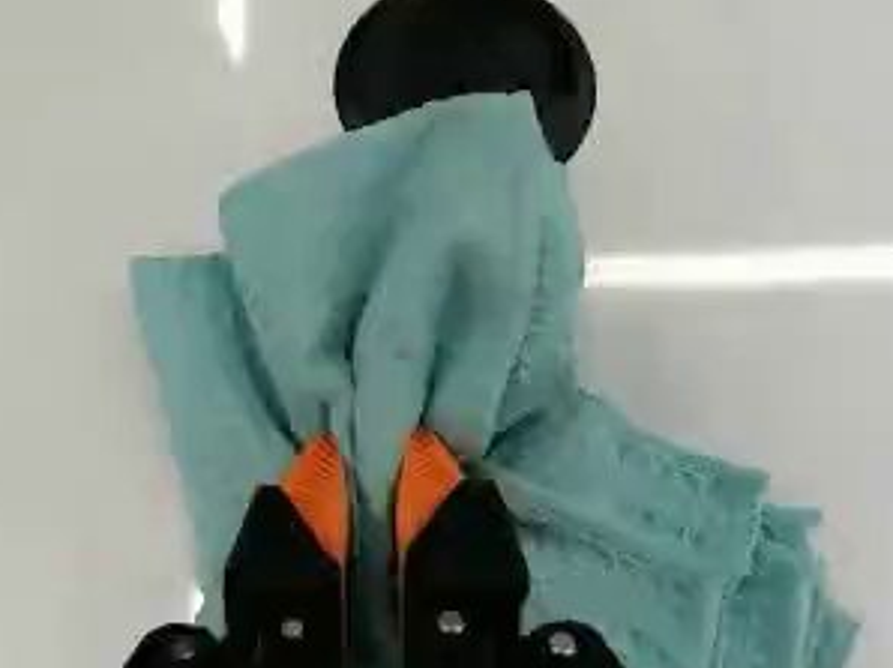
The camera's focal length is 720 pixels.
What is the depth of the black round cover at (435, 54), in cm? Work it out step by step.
Real span ≈ 8.8 cm
Edges: (344, 42), (593, 77)
Span in the image = sqrt((593 - 344)^2 + (77 - 42)^2) = 251 px
Depth = focal length * real span / span in the image = 720 * 8.8 / 251 = 25.2 cm
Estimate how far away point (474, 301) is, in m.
0.16
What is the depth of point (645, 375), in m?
0.22
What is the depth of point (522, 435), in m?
0.19
